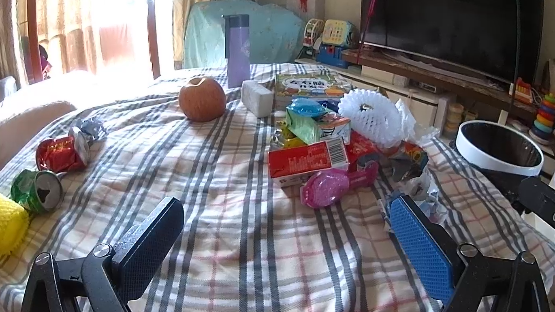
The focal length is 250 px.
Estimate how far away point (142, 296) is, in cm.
14.5
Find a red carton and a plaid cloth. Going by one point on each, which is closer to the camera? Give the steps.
Red carton: pixel (291, 166), depth ≈ 25.7 cm
Plaid cloth: pixel (269, 290), depth ≈ 17.0 cm
Compare the depths: 17.0 < 25.7
Closer: plaid cloth
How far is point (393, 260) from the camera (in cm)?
19.1
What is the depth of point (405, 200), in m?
0.10
